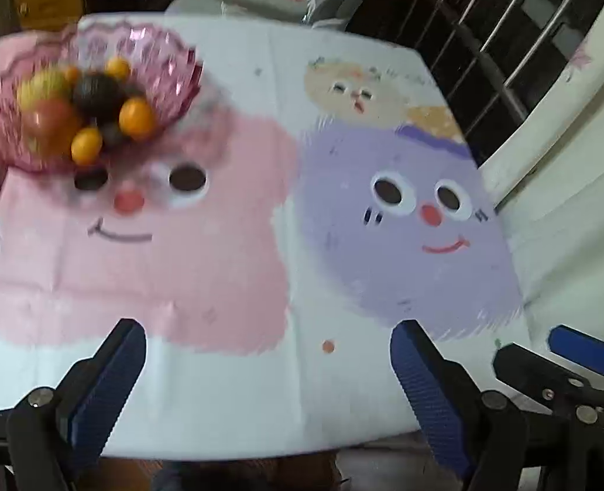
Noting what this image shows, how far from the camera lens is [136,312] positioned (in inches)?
12.10

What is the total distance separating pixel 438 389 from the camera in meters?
0.090

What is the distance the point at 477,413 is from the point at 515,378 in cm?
8.9

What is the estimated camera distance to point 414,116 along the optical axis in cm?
54.2

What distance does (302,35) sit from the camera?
57.0 centimetres

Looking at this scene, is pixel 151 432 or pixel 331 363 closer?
pixel 151 432

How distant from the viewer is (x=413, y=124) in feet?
1.744

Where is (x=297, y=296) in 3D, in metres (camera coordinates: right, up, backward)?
(-0.005, -0.051, -0.359)

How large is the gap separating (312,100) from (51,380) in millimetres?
477

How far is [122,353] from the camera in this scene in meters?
0.096

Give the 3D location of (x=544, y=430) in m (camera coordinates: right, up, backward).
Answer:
(0.067, -0.050, -0.072)

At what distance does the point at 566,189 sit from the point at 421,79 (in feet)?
1.137

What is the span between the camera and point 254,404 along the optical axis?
30.3 cm

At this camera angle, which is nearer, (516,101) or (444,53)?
(516,101)

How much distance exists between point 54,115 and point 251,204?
237 millimetres

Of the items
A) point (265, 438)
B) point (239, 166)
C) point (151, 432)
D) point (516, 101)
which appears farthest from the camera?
point (516, 101)

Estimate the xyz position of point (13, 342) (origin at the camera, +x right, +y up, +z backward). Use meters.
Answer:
(-0.272, -0.098, -0.254)

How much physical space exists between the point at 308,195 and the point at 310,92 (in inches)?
7.31

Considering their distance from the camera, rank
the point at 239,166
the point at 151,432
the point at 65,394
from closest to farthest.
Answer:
the point at 65,394 < the point at 151,432 < the point at 239,166

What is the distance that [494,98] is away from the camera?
631mm

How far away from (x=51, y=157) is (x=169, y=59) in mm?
198

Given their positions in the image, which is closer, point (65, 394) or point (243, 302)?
point (65, 394)

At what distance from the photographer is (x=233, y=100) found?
0.453m
